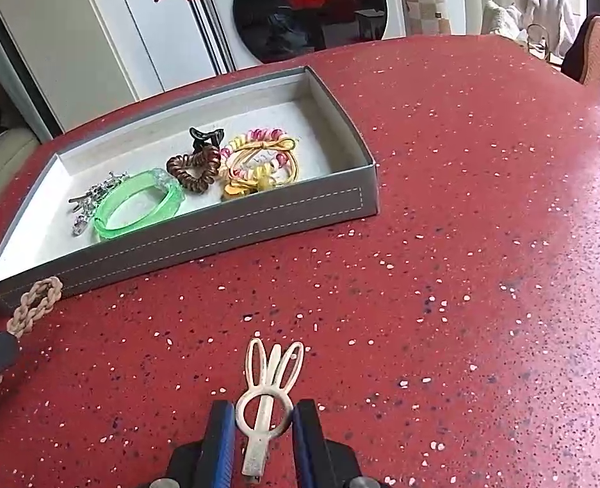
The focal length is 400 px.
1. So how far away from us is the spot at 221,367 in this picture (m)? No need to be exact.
0.18
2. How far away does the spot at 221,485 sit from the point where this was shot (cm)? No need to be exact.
7
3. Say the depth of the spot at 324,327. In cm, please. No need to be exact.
19
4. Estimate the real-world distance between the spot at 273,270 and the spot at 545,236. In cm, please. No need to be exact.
17
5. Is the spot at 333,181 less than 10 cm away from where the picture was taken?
No.
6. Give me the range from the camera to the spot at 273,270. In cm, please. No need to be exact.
23
